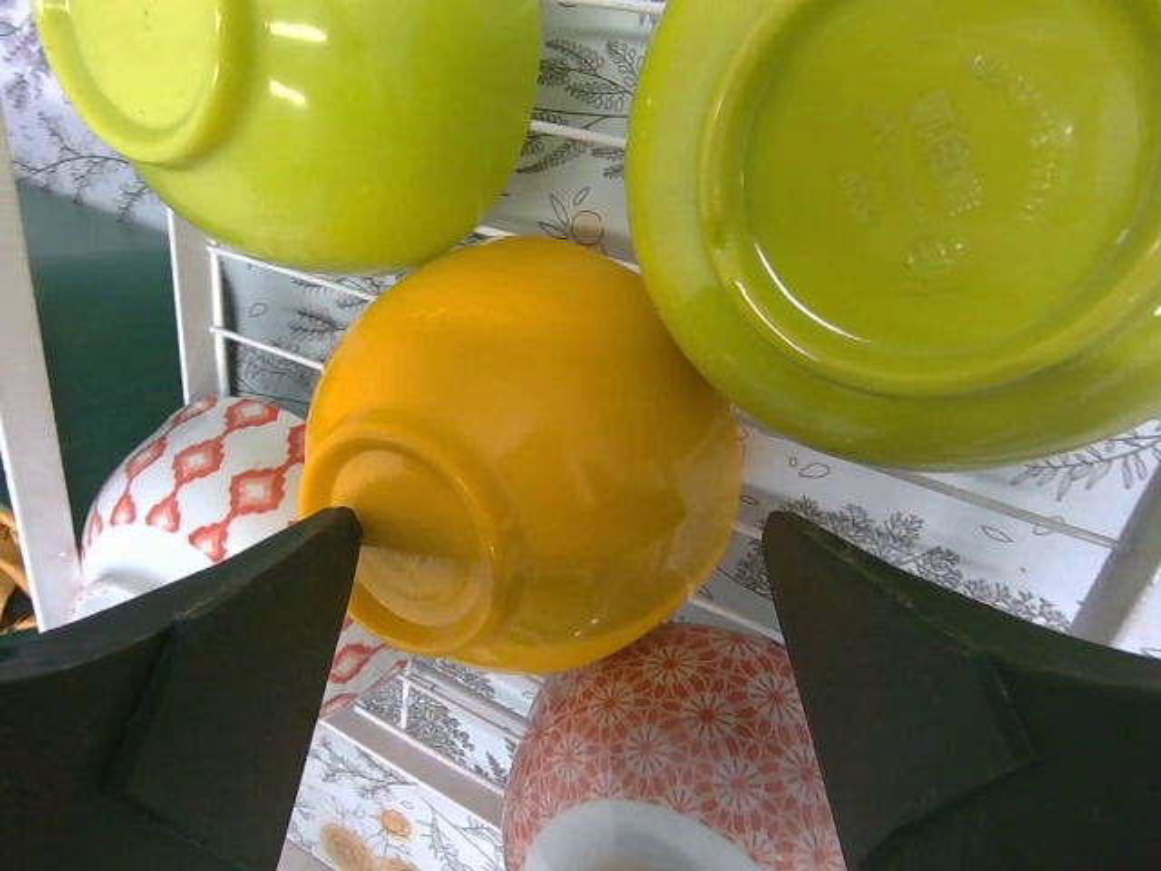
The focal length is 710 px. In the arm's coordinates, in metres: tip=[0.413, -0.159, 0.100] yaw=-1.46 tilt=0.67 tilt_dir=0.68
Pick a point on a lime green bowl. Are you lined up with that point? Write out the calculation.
Lime green bowl: pixel (332, 137)
Where the gripper would land if lowered straight down: (559, 528)
Offset right in the picture ≈ -0.047 m
Offset up in the picture ≈ 0.077 m
Picture right, in the arm's axes = (cos(yaw), sin(yaw)) = (cos(-1.46), sin(-1.46)) = (0.111, -0.994)
Picture up, in the arm's axes = (-sin(yaw), cos(yaw)) = (0.994, 0.111)
Move = offset right * picture right + offset up * picture up = -0.047 * (0.111, -0.994) + 0.077 * (0.994, 0.111) = (0.071, 0.055) m
Target = tip + move = (0.413, -0.159) + (0.071, 0.055) = (0.484, -0.104) m
Distance to move = sqrt(0.071^2 + 0.055^2) = 0.090 m
Lined up (within 0.02 m)? 0.090 >= 0.02, so no
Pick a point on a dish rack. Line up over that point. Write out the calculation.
Dish rack: pixel (1102, 548)
Where the gripper would land if lowered straight down: (559, 528)
Offset right in the picture ≈ 0.117 m
Offset up in the picture ≈ -0.018 m
Picture right, in the arm's axes = (cos(yaw), sin(yaw)) = (cos(-1.46), sin(-1.46)) = (0.111, -0.994)
Picture up, in the arm's axes = (-sin(yaw), cos(yaw)) = (0.994, 0.111)
Move = offset right * picture right + offset up * picture up = 0.117 * (0.111, -0.994) + (-0.018) * (0.994, 0.111) = (-0.005, -0.118) m
Target = tip + move = (0.413, -0.159) + (-0.005, -0.118) = (0.408, -0.277) m
Distance to move = sqrt((-0.005)^2 + (-0.118)^2) = 0.118 m
Lined up before the move (within 0.02 m)? 0.118 >= 0.02, so no
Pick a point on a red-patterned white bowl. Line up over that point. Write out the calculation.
Red-patterned white bowl: pixel (666, 753)
Where the gripper would land if lowered straight down: (559, 528)
Offset right in the picture ≈ 0.026 m
Offset up in the picture ≈ -0.051 m
Picture right, in the arm's axes = (cos(yaw), sin(yaw)) = (cos(-1.46), sin(-1.46)) = (0.111, -0.994)
Picture up, in the arm's axes = (-sin(yaw), cos(yaw)) = (0.994, 0.111)
Move = offset right * picture right + offset up * picture up = 0.026 * (0.111, -0.994) + (-0.051) * (0.994, 0.111) = (-0.048, -0.032) m
Target = tip + move = (0.413, -0.159) + (-0.048, -0.032) = (0.365, -0.191) m
Distance to move = sqrt((-0.048)^2 + (-0.032)^2) = 0.058 m
Lined up before the move (within 0.02 m)? 0.058 >= 0.02, so no
